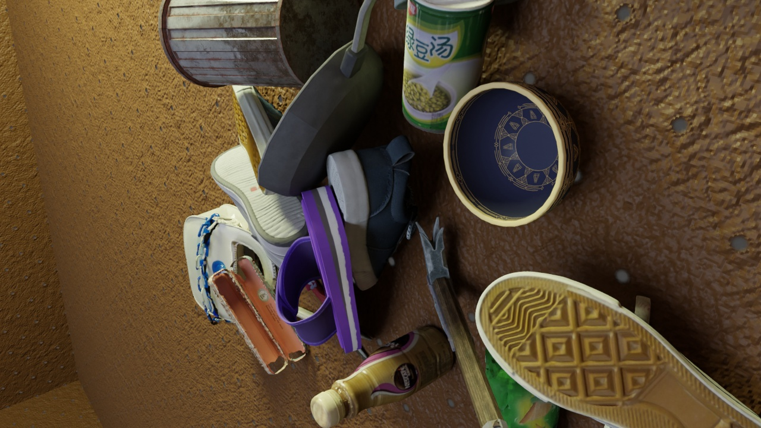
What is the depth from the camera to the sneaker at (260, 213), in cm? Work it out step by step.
Edge pixels: (226, 150), (293, 243)
Physical span parallel to the image plane ≈ 16.1 cm
Span in the image = √((293 − 226)² + (243 − 150)²) = 115 px
Focal length ≈ 550 px
Distance from the camera = focal length × physical span ÷ span in the image = 550 × 16.1 ÷ 115 = 77.0 cm
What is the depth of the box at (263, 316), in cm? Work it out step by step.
Edge pixels: (223, 269), (283, 370)
Physical span parallel to the image plane ≈ 18.2 cm
Span in the image = √((283 − 223)² + (370 − 269)²) = 117 px
Distance from the camera = focal length × physical span ÷ span in the image = 550 × 18.2 ÷ 117 = 85.6 cm
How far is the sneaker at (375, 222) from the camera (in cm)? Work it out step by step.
Edge pixels: (337, 152), (372, 286)
Physical span parallel to the image plane ≈ 14.9 cm
Span in the image = √((372 − 337)² + (286 − 152)²) = 138 px
Distance from the camera = focal length × physical span ÷ span in the image = 550 × 14.9 ÷ 138 = 59.4 cm
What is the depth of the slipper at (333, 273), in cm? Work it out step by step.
Edge pixels: (322, 186), (345, 352)
Physical span parallel to the image plane ≈ 18.8 cm
Span in the image = √((345 − 322)² + (352 − 186)²) = 168 px
Distance from the camera = focal length × physical span ÷ span in the image = 550 × 18.8 ÷ 168 = 61.5 cm
